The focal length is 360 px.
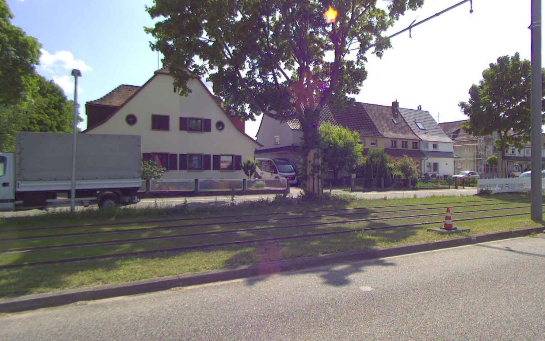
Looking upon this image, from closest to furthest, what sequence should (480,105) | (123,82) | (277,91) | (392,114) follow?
(277,91) → (480,105) → (123,82) → (392,114)

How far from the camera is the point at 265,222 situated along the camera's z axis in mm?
10294

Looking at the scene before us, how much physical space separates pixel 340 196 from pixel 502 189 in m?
15.1

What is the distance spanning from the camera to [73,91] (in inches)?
483

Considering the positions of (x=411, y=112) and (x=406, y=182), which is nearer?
(x=406, y=182)

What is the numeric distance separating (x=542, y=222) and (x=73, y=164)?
14922 millimetres

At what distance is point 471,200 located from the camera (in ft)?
55.8

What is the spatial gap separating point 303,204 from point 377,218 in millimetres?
4445

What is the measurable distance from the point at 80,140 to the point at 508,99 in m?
25.5

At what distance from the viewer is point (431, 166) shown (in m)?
47.5

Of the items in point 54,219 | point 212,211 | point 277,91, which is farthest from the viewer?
point 277,91

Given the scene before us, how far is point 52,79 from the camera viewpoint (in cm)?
4152

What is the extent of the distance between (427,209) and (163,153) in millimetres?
24581

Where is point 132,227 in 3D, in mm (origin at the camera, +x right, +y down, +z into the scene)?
(-3605, 1421, 9683)

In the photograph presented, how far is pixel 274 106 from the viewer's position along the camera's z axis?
56.6 ft

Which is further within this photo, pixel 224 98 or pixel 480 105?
pixel 480 105

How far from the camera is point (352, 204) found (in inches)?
609

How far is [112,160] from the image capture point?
13.7 metres

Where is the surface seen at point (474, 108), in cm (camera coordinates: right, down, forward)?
(1435, -424, 2437)

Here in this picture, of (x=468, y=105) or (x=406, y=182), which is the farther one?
(x=406, y=182)

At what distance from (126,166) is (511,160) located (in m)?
60.6

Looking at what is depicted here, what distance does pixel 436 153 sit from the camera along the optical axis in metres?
46.3

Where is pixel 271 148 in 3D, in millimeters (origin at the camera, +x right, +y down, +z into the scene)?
(-86, -2345, 40395)
